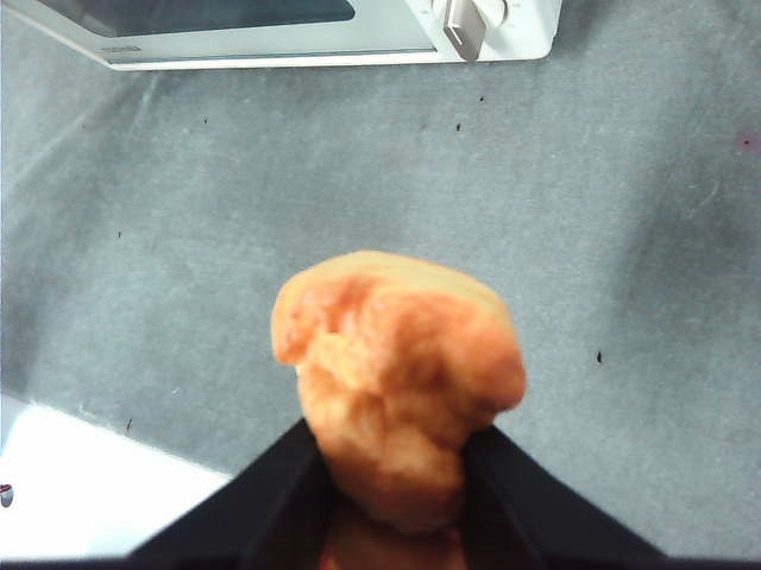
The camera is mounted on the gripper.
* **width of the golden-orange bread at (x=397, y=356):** 39 millimeters.
